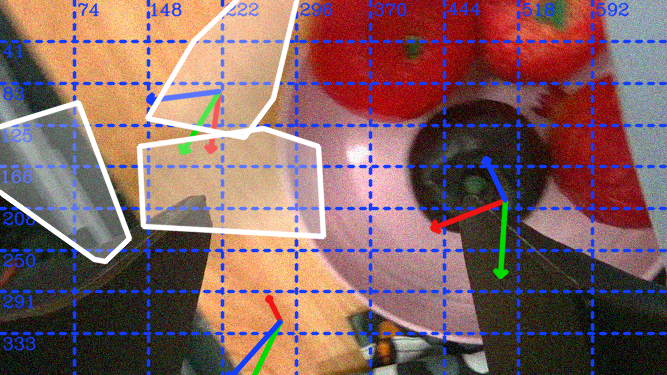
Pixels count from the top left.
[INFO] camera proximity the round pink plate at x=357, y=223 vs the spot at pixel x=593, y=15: the spot at pixel x=593, y=15
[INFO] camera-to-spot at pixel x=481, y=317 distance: 5.1 in
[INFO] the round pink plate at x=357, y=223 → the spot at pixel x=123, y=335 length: 7.5 in
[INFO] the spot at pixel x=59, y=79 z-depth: 12.7 in
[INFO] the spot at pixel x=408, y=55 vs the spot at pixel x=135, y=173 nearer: the spot at pixel x=408, y=55
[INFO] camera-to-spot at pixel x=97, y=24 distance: 12.4 in
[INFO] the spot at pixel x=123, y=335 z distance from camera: 3.7 in
